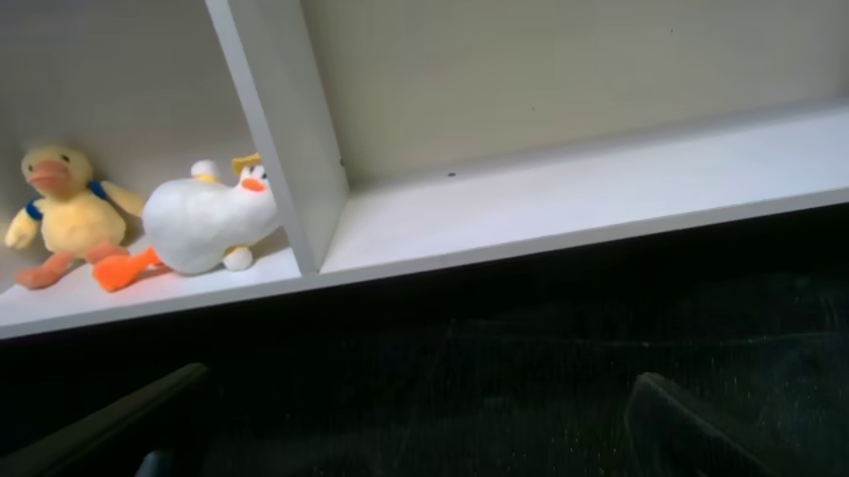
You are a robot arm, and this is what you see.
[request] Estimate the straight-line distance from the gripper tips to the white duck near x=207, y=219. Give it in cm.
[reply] 27.6
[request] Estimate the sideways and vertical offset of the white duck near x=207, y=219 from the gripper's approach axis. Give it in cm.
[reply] 16.3 to the left and 6.2 down
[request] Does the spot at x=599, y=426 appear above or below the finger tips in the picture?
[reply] below
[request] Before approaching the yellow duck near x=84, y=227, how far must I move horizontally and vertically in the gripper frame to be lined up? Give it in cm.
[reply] 31.5 to the left and 10.1 down
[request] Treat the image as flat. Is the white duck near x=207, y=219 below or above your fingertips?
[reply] above
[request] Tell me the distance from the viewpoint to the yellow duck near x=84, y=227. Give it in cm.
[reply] 39.5
